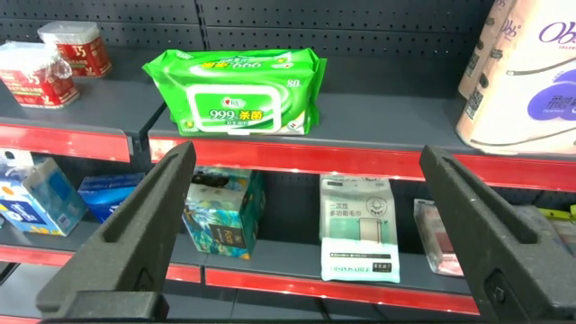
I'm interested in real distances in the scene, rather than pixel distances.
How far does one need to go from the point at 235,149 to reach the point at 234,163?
0.019m

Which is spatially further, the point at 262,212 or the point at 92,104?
the point at 262,212

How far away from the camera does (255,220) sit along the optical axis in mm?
707

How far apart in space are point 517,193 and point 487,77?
0.580 metres

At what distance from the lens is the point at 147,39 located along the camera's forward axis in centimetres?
61.5

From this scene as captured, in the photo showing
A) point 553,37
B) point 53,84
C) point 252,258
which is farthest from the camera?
point 252,258

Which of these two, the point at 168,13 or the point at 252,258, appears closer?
the point at 168,13

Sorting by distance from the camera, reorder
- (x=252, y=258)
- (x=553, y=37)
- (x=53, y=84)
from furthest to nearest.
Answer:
(x=252, y=258) > (x=53, y=84) > (x=553, y=37)

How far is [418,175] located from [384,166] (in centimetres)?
4.6

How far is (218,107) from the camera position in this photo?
0.362 metres

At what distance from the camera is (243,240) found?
62.9 cm

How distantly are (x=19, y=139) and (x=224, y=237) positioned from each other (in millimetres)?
374

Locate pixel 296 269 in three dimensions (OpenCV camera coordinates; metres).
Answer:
(0.020, 0.232, 0.672)

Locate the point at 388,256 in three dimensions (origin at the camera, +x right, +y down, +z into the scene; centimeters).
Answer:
(22.0, 19.5, 65.2)

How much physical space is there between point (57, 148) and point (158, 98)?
160 mm

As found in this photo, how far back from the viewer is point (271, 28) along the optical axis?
1.895 feet

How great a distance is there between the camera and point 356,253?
653mm

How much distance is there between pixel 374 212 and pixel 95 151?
1.846 ft

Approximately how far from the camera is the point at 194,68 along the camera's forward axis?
34.2cm

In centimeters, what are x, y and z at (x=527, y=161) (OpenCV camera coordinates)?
(30.9, -0.7, 38.2)

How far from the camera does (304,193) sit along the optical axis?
0.846 meters

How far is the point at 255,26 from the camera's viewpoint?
579 mm

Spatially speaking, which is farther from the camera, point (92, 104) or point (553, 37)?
point (92, 104)
